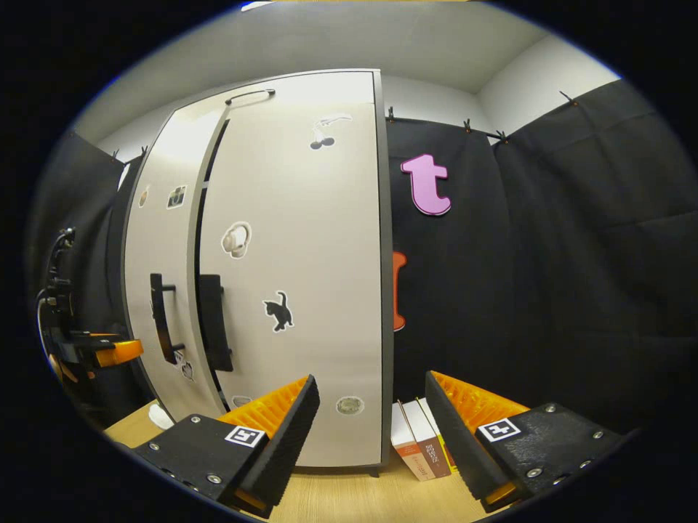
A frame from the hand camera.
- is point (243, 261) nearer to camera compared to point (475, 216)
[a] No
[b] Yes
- [b]
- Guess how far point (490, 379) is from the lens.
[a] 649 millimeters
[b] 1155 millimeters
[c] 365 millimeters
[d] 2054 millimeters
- [a]
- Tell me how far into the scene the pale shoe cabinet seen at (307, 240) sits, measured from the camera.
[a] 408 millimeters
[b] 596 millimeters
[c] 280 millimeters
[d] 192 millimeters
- [c]
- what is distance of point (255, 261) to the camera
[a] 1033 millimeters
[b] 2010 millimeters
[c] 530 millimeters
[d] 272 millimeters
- [d]
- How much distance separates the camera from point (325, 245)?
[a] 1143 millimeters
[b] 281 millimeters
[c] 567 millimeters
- [b]
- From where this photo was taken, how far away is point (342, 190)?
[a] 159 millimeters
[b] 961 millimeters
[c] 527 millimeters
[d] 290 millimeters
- [d]
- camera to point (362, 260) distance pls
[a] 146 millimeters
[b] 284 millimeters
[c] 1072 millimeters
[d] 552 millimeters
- [b]
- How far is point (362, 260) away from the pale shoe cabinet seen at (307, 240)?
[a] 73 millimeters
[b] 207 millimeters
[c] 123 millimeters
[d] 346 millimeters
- [a]
